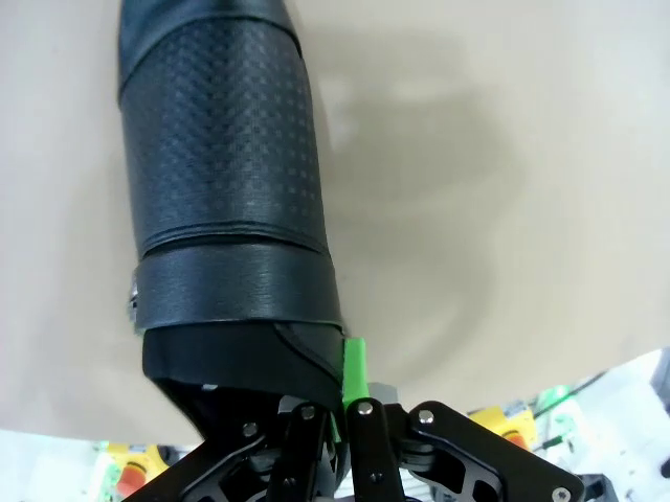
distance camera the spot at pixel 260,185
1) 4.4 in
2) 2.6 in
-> 1
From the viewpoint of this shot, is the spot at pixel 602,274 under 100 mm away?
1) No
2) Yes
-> 1
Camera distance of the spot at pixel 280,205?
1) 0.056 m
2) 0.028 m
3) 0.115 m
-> 3
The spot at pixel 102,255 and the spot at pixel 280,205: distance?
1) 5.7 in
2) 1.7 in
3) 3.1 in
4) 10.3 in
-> 1
